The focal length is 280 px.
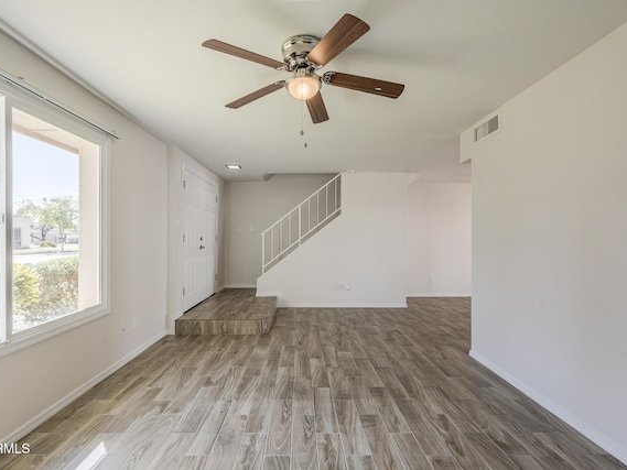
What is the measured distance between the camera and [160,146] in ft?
11.4

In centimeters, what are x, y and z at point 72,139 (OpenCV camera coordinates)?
(-199, -79, 222)

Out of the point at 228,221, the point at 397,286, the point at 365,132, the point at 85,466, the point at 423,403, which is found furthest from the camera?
the point at 228,221

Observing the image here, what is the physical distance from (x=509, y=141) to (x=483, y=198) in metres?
0.60

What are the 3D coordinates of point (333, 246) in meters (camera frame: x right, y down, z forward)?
(0.35, 0.20, 5.16)

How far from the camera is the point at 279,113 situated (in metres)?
2.70

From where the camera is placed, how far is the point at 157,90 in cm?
225

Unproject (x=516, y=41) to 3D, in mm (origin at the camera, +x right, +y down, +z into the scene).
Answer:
(1247, -1199, 1780)

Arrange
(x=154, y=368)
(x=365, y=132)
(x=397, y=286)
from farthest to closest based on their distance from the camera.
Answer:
1. (x=397, y=286)
2. (x=365, y=132)
3. (x=154, y=368)

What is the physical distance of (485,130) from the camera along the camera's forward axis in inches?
117

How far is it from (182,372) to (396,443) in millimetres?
1974

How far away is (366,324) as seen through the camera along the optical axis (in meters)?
4.25

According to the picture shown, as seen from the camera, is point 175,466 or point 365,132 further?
point 365,132

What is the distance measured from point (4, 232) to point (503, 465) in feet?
10.7

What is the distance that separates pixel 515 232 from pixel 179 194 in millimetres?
3932

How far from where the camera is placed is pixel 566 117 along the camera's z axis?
208cm

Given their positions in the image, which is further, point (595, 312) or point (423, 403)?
point (423, 403)

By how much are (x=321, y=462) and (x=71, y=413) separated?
1856 mm

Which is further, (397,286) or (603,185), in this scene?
(397,286)

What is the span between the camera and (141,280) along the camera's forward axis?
3.10 metres

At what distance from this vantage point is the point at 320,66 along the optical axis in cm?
166

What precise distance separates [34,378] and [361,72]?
3137mm

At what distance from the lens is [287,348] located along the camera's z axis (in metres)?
3.24
